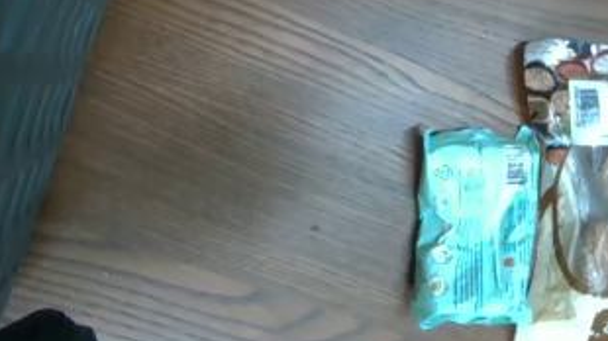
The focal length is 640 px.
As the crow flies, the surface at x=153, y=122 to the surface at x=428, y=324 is 0.199 m.
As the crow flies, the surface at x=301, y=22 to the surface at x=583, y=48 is 0.173 m.
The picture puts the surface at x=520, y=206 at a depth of 0.376 m.
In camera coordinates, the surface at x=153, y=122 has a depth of 0.381 m.
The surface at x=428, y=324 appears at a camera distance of 0.378 m.
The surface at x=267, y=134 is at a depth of 0.386 m.
